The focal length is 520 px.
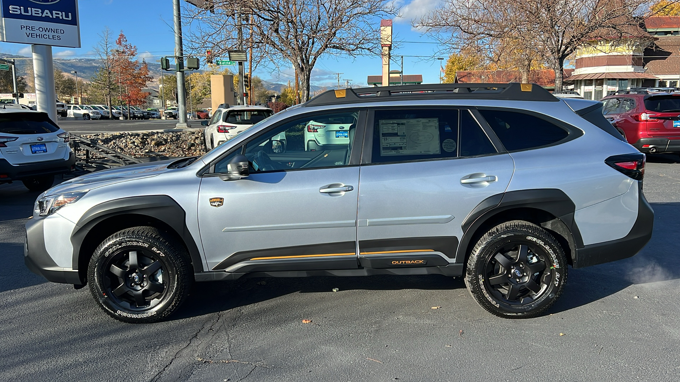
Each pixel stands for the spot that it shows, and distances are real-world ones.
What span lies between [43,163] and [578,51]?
2112cm

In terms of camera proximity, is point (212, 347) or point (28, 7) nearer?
point (212, 347)

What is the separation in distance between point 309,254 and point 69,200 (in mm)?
1936

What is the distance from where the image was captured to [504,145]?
160 inches

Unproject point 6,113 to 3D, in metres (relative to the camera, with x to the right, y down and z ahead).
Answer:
(-5.60, -1.30, 8.65)

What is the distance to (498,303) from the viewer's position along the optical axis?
13.1 feet

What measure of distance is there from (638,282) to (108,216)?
15.5ft

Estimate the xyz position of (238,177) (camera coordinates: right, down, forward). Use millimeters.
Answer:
(-766, -98, 3872)

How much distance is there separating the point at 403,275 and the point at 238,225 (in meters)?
1.51

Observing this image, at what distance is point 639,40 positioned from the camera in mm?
20401

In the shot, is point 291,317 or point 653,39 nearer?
point 291,317

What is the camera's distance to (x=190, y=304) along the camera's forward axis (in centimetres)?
447

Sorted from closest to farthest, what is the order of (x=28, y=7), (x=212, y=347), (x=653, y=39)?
1. (x=212, y=347)
2. (x=28, y=7)
3. (x=653, y=39)

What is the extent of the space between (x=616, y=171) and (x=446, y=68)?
73602mm

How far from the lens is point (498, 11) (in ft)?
59.4

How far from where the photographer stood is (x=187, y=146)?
17.8m

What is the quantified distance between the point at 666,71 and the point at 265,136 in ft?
151

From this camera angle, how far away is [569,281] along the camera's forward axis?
193 inches

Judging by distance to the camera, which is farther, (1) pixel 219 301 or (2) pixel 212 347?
(1) pixel 219 301

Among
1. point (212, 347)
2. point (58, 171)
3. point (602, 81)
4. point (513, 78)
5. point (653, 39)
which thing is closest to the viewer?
point (212, 347)

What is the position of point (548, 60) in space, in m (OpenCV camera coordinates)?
(7.68, -4.80, 19.01)

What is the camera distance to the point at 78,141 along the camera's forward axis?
1280cm

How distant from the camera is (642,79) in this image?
1629 inches
